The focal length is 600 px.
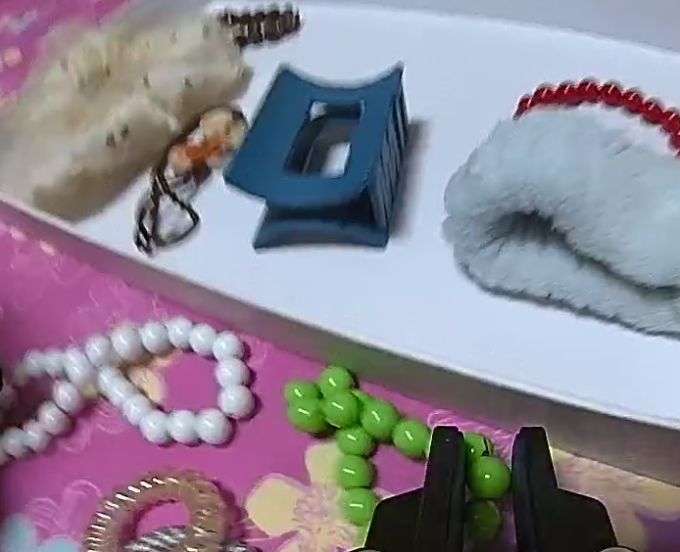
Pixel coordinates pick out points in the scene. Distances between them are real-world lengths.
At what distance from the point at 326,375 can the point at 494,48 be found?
0.587 feet

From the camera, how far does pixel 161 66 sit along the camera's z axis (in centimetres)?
25.5

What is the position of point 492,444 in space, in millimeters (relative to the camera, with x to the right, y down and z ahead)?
(36, 41, 139)

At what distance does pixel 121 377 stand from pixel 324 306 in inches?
2.69

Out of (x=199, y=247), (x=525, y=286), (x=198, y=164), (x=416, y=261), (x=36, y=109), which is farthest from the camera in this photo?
(x=36, y=109)

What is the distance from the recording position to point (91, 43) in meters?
0.273

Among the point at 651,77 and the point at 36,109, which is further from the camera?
the point at 36,109

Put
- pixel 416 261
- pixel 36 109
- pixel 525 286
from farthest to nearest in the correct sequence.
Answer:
pixel 36 109
pixel 416 261
pixel 525 286

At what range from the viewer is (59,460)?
0.561 feet

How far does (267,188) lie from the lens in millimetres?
181

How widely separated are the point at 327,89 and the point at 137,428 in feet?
0.433

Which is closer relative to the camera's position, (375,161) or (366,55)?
(375,161)

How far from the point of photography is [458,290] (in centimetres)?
17.5

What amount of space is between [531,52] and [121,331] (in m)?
0.205

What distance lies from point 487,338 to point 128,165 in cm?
16.6

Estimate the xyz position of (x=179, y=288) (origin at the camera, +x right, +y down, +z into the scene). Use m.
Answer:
(-0.048, 0.003, 0.177)

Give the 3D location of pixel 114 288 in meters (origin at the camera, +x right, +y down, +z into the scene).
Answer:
(-0.084, 0.004, 0.213)

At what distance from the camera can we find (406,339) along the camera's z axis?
16.9 centimetres

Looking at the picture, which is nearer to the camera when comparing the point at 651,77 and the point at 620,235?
the point at 620,235

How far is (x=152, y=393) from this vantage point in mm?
179

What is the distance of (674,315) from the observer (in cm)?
14.0

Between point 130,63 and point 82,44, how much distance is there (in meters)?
0.037

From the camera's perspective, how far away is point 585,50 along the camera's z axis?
245 mm
